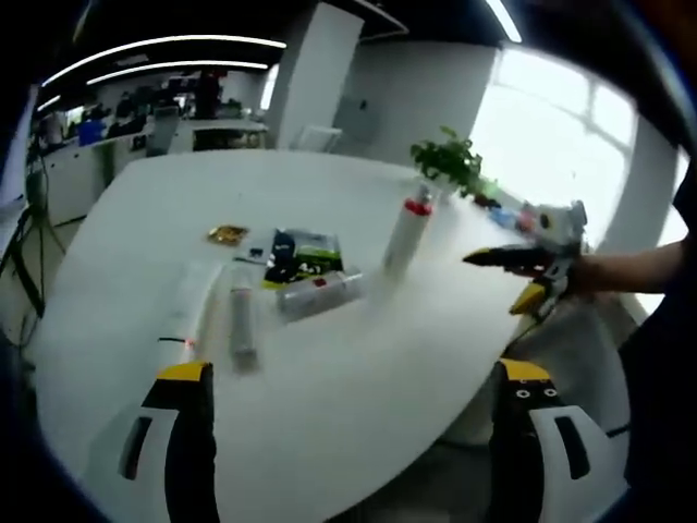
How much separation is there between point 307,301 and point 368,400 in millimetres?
134

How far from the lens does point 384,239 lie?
50.5 centimetres

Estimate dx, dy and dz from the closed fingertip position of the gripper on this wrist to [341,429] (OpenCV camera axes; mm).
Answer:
(-9, 104, 49)

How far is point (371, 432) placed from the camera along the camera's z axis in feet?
0.581

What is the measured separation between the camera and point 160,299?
0.711ft

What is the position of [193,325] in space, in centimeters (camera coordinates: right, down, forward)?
(-16.2, 6.4, 18.7)

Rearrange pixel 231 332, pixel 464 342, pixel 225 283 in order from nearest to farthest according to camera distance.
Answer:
pixel 231 332 < pixel 225 283 < pixel 464 342

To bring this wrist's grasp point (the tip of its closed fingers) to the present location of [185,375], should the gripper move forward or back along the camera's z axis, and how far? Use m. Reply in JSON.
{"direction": "back", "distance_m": 0.053}

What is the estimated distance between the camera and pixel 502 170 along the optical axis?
1960 millimetres

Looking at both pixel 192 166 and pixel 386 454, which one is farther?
pixel 192 166

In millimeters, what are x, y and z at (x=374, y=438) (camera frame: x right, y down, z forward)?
(18, 166, 171)

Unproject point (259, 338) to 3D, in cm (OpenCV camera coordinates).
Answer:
(-10.4, 8.5, 23.1)

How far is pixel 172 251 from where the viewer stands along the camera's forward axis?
11.42 inches

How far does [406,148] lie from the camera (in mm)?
2746

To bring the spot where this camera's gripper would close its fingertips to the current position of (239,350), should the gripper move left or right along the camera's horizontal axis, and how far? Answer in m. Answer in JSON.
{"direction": "left", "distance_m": 0.105}

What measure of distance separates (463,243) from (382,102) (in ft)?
10.081

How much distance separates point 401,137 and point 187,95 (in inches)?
154.72

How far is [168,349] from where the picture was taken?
150 mm

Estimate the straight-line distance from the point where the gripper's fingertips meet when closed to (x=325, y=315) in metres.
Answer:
0.167

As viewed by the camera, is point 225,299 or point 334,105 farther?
point 334,105

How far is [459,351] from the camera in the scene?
28.9 cm

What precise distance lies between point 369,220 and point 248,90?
16.953 ft

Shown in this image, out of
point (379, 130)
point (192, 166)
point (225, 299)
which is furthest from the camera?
point (379, 130)

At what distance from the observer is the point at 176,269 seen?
26.6cm

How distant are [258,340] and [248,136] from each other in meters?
3.501

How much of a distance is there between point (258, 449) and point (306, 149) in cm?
138.5

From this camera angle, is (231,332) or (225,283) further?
(225,283)
